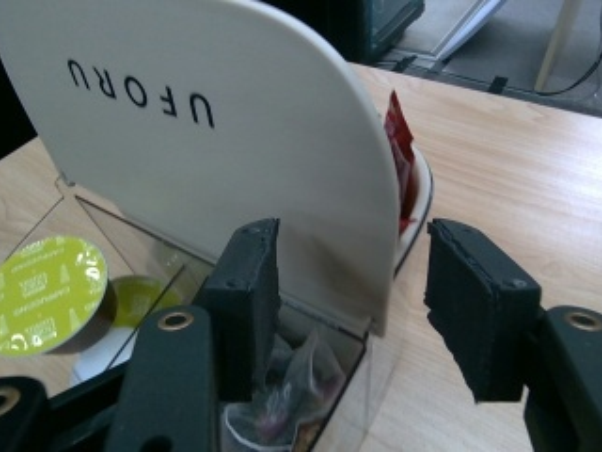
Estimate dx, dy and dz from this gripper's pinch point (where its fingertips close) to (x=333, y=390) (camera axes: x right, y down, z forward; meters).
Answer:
(-0.002, 0.050, 0.034)

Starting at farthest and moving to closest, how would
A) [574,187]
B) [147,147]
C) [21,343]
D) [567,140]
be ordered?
[567,140], [574,187], [21,343], [147,147]

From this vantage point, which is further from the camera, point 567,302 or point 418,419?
point 567,302

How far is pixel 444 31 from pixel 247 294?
6.731 ft

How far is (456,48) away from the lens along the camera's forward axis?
1633mm

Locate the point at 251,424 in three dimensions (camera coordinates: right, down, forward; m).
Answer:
(-0.016, 0.066, 0.136)

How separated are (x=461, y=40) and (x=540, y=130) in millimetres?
1488

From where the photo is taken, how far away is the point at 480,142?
358 millimetres

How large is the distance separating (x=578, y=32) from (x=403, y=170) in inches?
78.95

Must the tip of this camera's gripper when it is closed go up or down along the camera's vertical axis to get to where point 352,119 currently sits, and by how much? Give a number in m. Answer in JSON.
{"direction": "up", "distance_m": 0.029}

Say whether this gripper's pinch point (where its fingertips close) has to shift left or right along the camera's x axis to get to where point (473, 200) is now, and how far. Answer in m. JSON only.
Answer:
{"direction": "right", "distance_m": 0.121}

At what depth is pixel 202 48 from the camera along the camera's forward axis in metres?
0.086

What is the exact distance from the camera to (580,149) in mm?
335

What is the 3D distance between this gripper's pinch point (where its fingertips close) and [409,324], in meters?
0.164

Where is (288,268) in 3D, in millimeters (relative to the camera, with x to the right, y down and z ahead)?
(-4, 13, 124)

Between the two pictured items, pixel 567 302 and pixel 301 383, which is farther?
pixel 567 302

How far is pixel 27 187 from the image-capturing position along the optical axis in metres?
0.401

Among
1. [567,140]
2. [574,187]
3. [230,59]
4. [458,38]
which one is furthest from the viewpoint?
[458,38]

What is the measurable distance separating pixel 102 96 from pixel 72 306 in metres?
0.087

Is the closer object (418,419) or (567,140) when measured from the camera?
(418,419)

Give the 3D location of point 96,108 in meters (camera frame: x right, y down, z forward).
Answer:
(-0.065, -0.037, 0.133)

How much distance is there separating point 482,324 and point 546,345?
1.1 cm

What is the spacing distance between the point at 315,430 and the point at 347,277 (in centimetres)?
6.3

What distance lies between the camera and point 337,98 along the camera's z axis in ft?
0.256

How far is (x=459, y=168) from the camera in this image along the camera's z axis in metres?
0.339

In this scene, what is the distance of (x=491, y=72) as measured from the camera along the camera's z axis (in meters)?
1.560

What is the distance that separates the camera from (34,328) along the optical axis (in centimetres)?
16.1
